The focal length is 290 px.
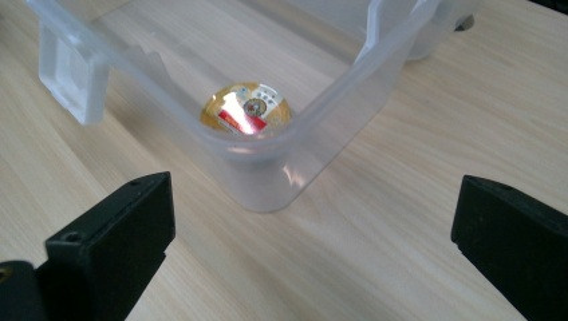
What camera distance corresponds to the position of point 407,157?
234 millimetres

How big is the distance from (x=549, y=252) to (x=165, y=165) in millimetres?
229

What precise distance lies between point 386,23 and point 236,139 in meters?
0.106

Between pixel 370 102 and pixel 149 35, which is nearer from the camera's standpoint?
pixel 370 102

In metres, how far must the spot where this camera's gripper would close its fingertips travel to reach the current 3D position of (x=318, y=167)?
0.114

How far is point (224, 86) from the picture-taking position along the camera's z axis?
0.272 metres

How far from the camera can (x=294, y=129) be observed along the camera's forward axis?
12.8 cm

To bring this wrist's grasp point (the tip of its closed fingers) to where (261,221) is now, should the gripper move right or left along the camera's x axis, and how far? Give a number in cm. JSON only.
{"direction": "left", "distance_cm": 2.4}

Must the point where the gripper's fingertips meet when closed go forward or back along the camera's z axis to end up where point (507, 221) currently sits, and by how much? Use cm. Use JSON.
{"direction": "back", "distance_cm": 4.0}

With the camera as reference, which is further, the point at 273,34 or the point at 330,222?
the point at 273,34

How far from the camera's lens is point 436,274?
0.191 meters

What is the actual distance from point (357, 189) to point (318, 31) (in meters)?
0.183

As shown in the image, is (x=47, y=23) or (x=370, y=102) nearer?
(x=47, y=23)

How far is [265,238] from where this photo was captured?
8.03 inches

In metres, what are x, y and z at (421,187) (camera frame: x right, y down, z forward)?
(0.106, 0.020, 0.221)

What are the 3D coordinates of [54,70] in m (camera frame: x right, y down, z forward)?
(-0.163, -0.065, 0.206)

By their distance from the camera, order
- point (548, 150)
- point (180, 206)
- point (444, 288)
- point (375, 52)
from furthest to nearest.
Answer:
point (548, 150), point (180, 206), point (444, 288), point (375, 52)

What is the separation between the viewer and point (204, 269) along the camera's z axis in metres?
0.194

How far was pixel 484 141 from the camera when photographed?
9.50 inches

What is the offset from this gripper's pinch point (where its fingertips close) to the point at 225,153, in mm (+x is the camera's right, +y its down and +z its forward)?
(-34, -12, 16)

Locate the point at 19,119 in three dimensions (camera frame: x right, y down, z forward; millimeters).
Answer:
(-235, -37, 257)

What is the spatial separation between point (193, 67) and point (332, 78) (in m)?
0.136

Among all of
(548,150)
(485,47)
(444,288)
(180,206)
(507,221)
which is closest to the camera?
(507,221)

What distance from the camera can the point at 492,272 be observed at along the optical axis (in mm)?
78

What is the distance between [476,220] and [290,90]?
8.27 inches

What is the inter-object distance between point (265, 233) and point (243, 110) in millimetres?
94

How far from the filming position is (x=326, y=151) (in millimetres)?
220
